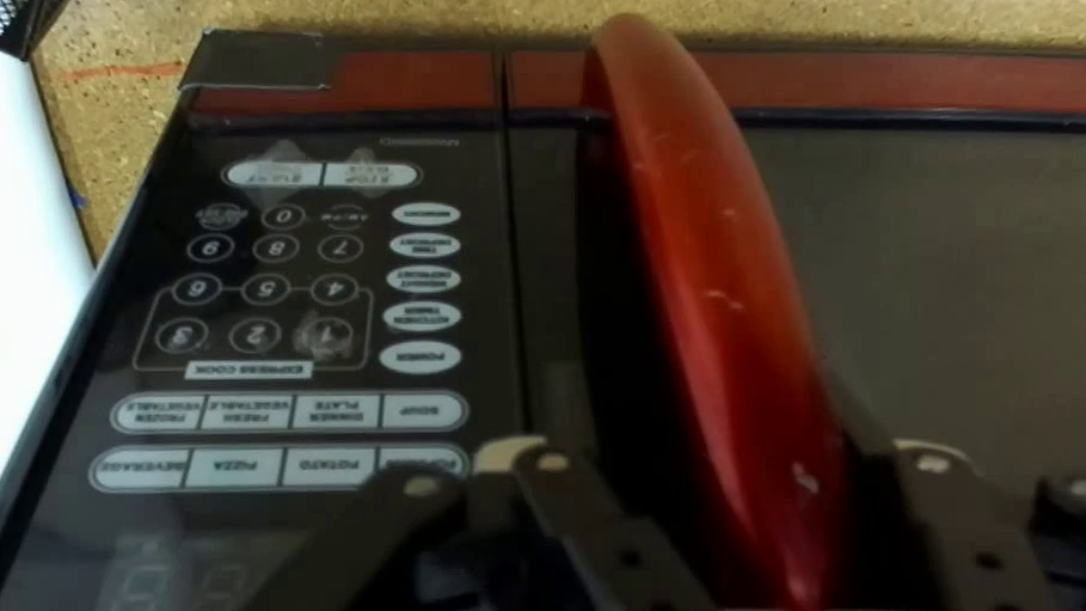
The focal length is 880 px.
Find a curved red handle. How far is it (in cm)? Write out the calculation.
Pixel: (716, 276)
Endpoints: (663, 328), (798, 290)
Size in the image = sqrt((798 - 663)**2 + (328 - 290)**2) = 140 px
Real size ~ 2.4 cm
Depth = focal length * real size / size in the image = 880 * 2.4 / 140 = 15.1 cm
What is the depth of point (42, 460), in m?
0.169
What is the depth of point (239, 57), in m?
0.279
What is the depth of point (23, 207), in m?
0.362
